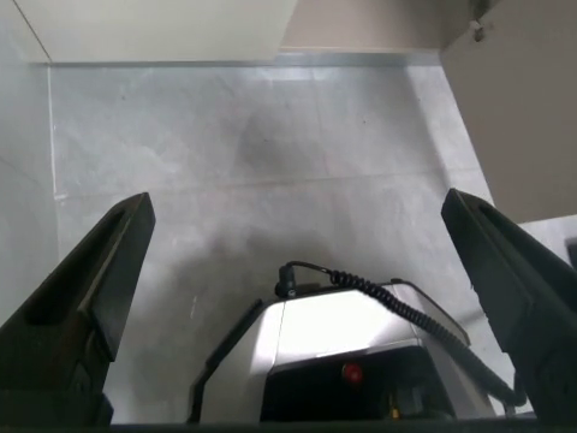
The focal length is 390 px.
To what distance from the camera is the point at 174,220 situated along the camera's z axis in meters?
0.754

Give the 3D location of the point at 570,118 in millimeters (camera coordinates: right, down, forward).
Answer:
(449, -156, 640)

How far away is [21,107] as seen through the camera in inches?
23.73

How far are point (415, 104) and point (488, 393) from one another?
0.643m

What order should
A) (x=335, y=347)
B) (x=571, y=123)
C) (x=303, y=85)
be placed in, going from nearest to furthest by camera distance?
(x=335, y=347)
(x=571, y=123)
(x=303, y=85)

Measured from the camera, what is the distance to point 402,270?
34.62 inches

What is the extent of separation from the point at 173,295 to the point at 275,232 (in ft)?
0.776

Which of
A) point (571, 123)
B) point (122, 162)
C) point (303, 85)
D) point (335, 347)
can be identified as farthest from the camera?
point (303, 85)

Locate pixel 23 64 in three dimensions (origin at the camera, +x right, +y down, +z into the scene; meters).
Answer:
(-0.433, -0.248, 0.617)

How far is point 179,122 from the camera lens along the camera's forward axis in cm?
78.6

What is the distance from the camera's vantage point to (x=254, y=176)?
81.4 cm

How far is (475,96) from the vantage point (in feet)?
2.616

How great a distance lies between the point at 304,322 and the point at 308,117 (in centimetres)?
49.2

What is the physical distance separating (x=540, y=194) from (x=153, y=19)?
0.721 metres

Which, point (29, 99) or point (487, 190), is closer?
point (29, 99)

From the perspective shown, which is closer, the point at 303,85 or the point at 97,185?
the point at 97,185

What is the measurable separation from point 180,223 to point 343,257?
34.6 centimetres

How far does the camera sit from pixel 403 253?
88.5 cm

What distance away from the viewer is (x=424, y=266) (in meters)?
0.897

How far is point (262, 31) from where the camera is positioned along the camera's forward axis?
659mm

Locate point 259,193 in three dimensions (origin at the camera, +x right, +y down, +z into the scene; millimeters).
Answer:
(-63, -48, 811)

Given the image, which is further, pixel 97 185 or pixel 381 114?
pixel 381 114

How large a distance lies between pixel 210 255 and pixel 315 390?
0.338m
